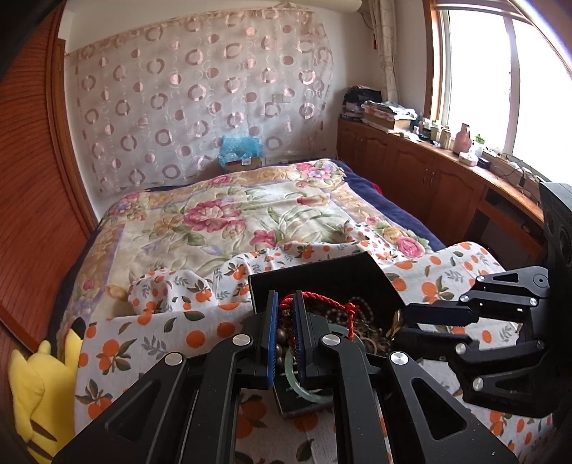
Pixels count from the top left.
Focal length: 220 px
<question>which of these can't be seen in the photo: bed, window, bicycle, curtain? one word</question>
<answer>bicycle</answer>
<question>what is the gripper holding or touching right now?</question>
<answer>a red beaded string</answer>
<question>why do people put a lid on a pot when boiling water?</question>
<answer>a lid traps the heat so the water boils faster.</answer>
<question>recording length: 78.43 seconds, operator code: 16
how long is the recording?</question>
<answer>the recording is 78.43 seconds long.</answer>
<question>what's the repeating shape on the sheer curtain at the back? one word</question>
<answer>circles</answer>
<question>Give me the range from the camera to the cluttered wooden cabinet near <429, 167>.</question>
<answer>113.7 cm</answer>
